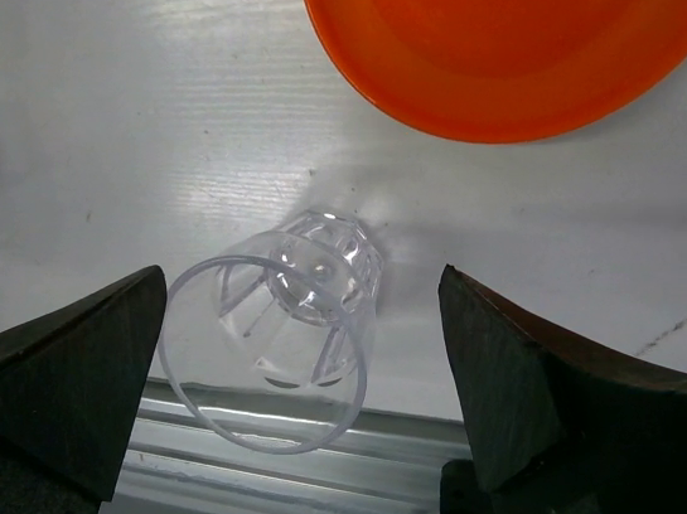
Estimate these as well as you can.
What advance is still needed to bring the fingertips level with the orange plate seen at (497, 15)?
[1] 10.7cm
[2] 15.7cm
1
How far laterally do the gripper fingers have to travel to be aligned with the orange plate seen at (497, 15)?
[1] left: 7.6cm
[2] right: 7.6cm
2
